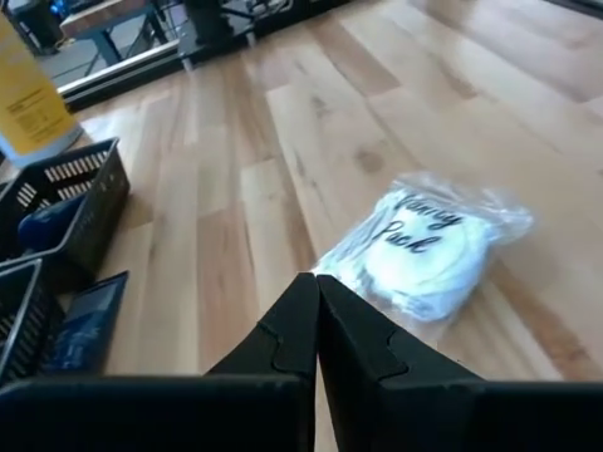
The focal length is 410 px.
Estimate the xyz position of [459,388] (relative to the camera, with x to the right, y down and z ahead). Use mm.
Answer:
(14, 15, 38)

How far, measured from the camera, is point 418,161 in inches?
12.54

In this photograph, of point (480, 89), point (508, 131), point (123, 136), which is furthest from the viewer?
point (123, 136)

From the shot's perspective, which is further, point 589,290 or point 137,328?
point 137,328

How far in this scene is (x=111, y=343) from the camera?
0.898ft

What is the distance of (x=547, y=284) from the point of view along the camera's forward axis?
219 millimetres

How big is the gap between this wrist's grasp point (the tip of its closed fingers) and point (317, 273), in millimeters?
151

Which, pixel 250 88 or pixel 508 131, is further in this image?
pixel 250 88

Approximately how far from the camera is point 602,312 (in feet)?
0.659

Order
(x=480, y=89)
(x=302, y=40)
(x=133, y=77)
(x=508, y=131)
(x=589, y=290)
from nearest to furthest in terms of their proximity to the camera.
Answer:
(x=589, y=290)
(x=508, y=131)
(x=480, y=89)
(x=302, y=40)
(x=133, y=77)

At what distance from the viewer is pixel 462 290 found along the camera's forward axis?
0.214 m

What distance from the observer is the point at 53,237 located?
1.066 feet

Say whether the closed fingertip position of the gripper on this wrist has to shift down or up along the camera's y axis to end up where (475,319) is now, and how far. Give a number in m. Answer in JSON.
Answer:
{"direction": "down", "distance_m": 0.029}

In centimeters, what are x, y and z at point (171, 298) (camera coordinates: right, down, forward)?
(-9.4, 5.2, 28.9)

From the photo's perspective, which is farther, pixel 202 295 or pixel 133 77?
pixel 133 77

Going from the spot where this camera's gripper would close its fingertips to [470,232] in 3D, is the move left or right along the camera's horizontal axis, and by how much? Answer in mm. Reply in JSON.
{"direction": "right", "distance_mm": 88}

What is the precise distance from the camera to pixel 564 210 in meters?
0.249

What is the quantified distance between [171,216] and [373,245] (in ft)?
0.654

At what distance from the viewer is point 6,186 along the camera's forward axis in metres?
0.378

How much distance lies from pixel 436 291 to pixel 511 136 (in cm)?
16.4

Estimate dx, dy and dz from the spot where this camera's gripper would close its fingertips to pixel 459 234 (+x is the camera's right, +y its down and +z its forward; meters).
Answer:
(0.083, -0.016, 0.120)

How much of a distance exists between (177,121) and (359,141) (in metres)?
0.262

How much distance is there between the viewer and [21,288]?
27.9 cm

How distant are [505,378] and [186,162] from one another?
348 millimetres

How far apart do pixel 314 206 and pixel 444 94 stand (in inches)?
6.58

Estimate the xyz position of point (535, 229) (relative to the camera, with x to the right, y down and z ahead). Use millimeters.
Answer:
(137, 2, 245)

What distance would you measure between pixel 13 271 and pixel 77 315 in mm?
54
